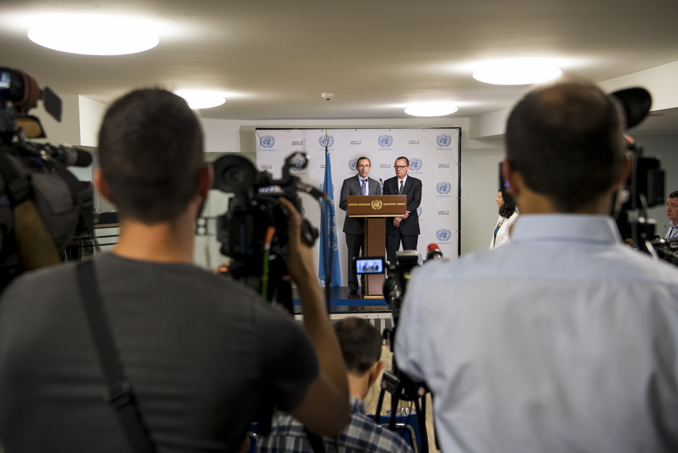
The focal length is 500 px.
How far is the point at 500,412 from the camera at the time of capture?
802mm

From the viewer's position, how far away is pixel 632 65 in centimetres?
445

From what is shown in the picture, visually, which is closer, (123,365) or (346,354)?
(123,365)

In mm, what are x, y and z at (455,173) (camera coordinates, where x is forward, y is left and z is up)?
(7549, -1748, 796)

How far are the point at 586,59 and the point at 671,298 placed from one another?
4061mm

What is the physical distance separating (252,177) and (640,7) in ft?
9.40

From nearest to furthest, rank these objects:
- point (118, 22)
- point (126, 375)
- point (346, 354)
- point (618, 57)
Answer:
1. point (126, 375)
2. point (346, 354)
3. point (118, 22)
4. point (618, 57)

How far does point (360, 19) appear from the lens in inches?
118

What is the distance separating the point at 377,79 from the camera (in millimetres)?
4926

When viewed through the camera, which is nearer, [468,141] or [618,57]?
[618,57]

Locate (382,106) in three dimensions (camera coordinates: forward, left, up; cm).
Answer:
(676, -58, 163)

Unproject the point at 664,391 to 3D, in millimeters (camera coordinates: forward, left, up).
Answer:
(735, -478, -241)

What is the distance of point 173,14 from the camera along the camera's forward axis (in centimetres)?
287

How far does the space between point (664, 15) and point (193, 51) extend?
3.13 m

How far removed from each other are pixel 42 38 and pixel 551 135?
11.4ft

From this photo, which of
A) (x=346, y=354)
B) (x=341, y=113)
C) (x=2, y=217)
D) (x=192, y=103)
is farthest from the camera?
(x=341, y=113)

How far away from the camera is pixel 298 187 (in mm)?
1159

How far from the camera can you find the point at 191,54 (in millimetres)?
3848

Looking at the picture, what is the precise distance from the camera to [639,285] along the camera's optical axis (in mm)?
736

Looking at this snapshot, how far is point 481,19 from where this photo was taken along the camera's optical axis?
304cm

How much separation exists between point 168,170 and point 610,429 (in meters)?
0.76

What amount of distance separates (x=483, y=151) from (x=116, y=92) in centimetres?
587

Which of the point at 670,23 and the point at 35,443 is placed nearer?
the point at 35,443
